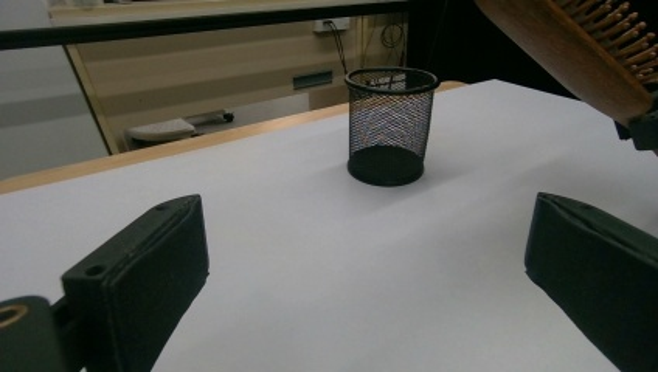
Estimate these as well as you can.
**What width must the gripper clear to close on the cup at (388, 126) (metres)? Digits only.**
0.075

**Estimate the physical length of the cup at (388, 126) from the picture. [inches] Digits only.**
5.0

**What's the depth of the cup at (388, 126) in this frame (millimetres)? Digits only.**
307

